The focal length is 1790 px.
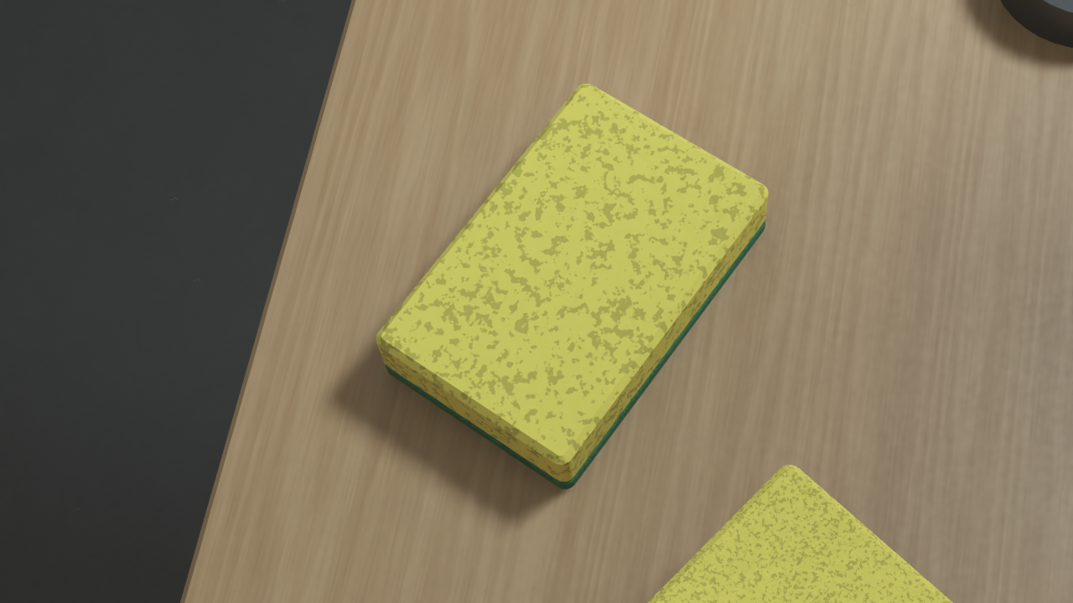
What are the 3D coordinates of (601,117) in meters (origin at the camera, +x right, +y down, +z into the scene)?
(0.020, -0.058, 0.561)

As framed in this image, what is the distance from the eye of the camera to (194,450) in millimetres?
1480

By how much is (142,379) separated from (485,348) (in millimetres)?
1030

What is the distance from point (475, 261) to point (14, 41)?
1.24 meters

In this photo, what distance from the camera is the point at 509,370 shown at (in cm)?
52.8

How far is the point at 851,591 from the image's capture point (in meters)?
0.48

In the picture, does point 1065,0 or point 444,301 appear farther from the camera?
point 1065,0

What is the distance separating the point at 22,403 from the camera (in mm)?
1509

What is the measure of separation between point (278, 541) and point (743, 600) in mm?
146

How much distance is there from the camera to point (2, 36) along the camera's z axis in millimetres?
1667

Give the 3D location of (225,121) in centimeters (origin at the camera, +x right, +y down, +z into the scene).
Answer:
(-27.9, -16.3, 161.1)

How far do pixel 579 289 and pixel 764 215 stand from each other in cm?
6.6

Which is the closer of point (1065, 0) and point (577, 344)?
point (577, 344)

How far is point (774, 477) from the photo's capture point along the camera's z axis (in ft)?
1.62

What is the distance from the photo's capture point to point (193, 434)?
58.51 inches

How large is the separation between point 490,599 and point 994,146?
21.7cm

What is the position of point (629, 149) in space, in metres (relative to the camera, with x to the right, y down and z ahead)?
(0.029, -0.047, 0.556)

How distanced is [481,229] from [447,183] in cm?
4.2

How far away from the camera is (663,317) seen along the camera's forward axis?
1.743 feet

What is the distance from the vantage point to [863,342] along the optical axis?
1.806ft

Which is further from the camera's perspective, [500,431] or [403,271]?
[403,271]
